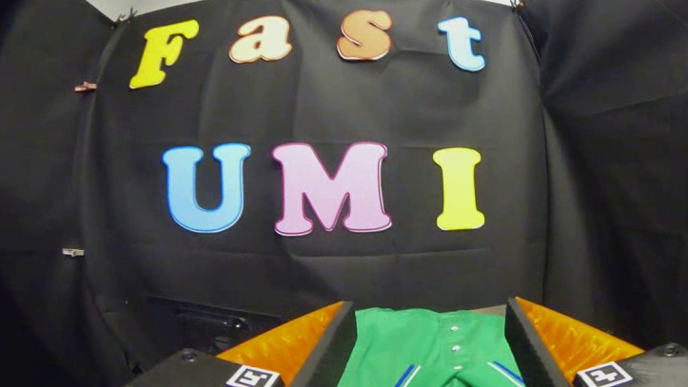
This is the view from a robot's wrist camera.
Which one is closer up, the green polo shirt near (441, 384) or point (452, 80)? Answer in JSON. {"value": "green polo shirt near (441, 384)"}
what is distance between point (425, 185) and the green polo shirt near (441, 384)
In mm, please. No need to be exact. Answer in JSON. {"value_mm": 763}
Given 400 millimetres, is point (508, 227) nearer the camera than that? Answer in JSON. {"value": false}
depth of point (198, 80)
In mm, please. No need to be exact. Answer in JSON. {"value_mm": 991}
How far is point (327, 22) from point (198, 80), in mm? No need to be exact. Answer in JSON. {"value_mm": 544}
